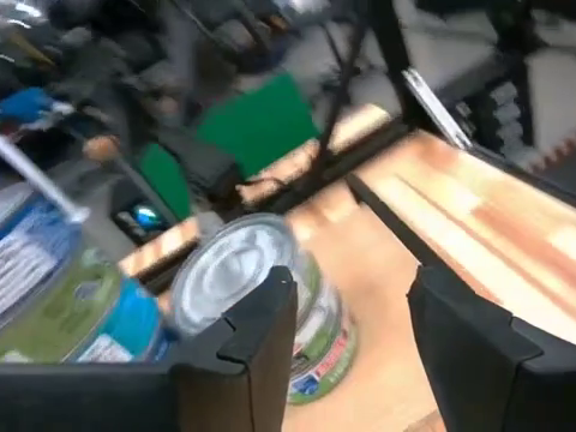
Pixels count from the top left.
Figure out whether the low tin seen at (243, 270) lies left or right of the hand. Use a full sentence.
In this image, the low tin seen at (243, 270) sits on the gripper's left.
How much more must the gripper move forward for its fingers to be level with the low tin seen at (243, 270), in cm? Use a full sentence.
In the gripper's forward direction, the gap from the tips to the low tin seen at (243, 270) measures 10.9 cm.
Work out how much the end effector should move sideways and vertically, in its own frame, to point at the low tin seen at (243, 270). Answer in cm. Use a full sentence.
In the gripper's frame, pointing the fingers straight at the low tin seen at (243, 270) calls for a shift of 5.3 cm to the left and 5.1 cm down.
